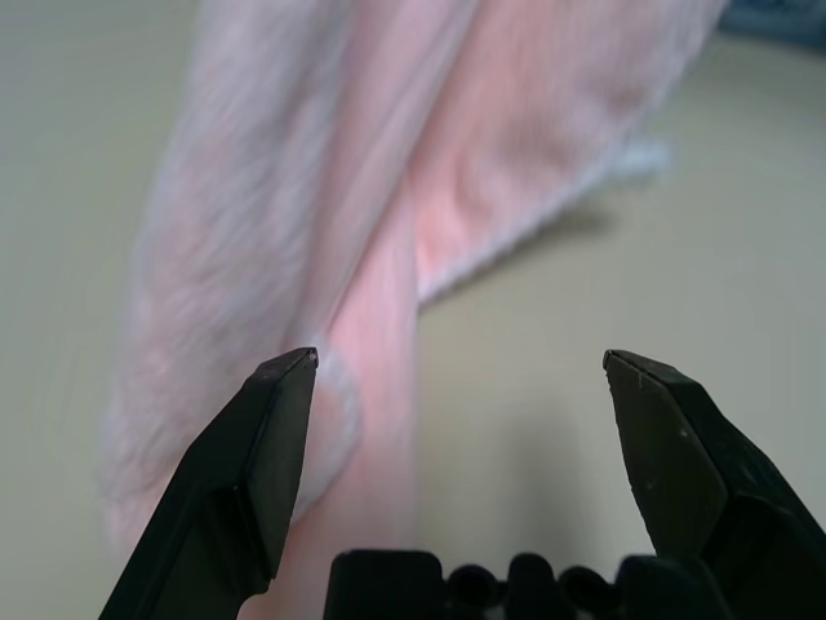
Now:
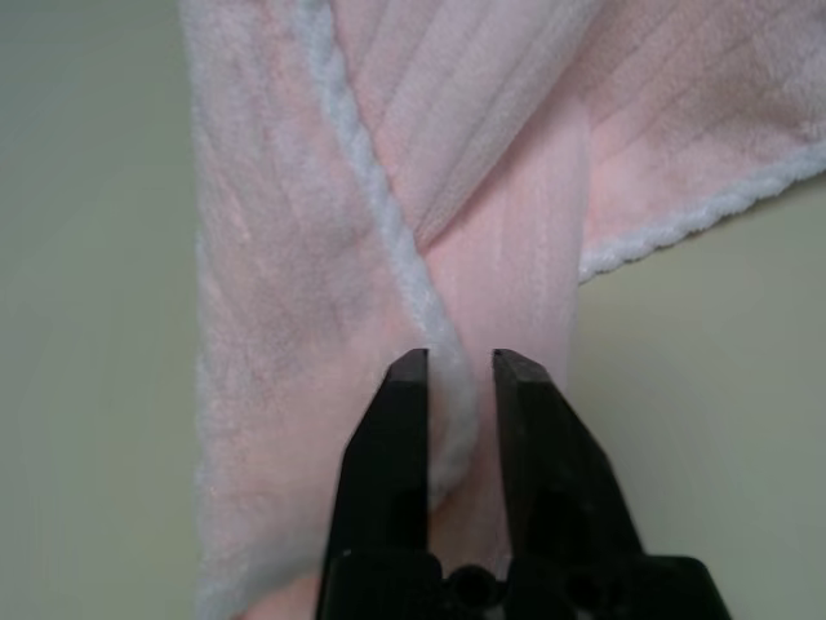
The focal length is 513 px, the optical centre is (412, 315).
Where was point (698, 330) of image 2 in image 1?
[514, 372]
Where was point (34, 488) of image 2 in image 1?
out of view
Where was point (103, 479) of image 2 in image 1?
out of view
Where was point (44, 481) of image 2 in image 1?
out of view
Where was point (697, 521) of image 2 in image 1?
[501, 509]
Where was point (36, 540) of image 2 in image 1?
out of view
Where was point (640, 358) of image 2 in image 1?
[471, 390]
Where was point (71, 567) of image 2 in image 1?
out of view
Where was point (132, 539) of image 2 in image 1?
out of view
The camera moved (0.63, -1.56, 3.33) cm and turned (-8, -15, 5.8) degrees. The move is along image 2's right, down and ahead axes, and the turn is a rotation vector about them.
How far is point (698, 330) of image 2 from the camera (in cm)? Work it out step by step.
Match in image 1: (514, 372)
Lens distortion: small
With the camera's turn undone = (514, 372) rotated by (8, 15, -5.8) degrees = (666, 283)
Parallax in y = 283 − 330 = -47 px
Pixels from centre = 283 − 315 = -32 px
Depth = (focal length × move down − pixels from centre × move ahead) ÷ parallax = (513 × (-1.56) − (-32) × 3.33) ÷ (-47) = (-800.28 − (-106.56)) ÷ (-47) = -693.72 ÷ (-47) = 14.8 cm
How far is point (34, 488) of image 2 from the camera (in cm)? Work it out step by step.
Match in image 1: out of view, so can't triangulate
Estimated depth ≈ 20.3 cm
